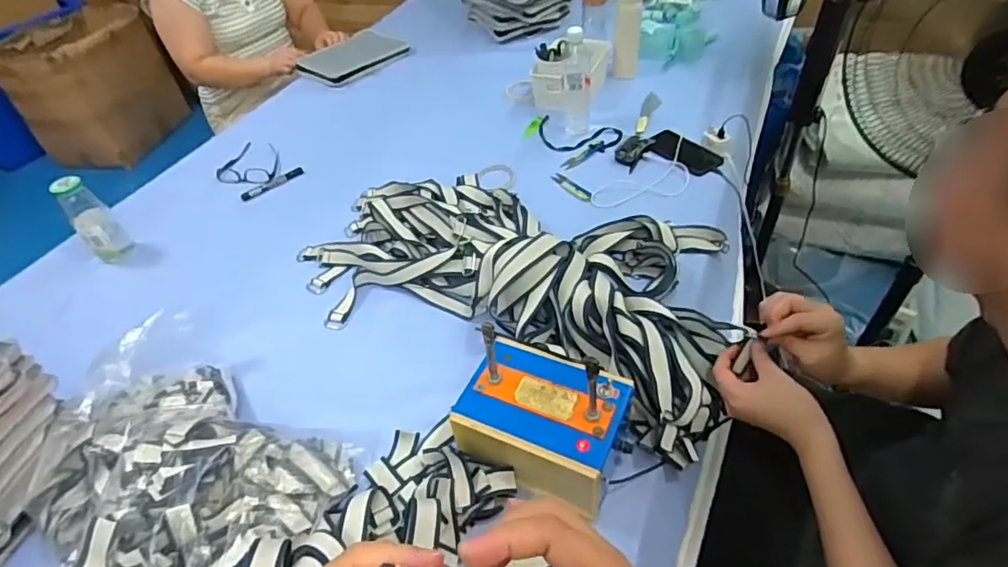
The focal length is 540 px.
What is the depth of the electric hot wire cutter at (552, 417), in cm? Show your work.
Opposite edges: (457, 398), (611, 452)
Real size across the view ≈ 18.6 cm
Size in pixels = √((611 − 457)² + (452 − 398)²) = 163 px
Distance = focal length × real size ÷ size in pixels = 540 × 18.6 ÷ 163 = 61.6 cm
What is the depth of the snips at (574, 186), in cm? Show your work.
Opposite edges: (552, 175), (591, 200)
Real size across the view ≈ 9.5 cm
Size in pixels = √((591 − 552)² + (200 − 175)²) = 46 px
Distance = focal length × real size ÷ size in pixels = 540 × 9.5 ÷ 46 = 111.5 cm
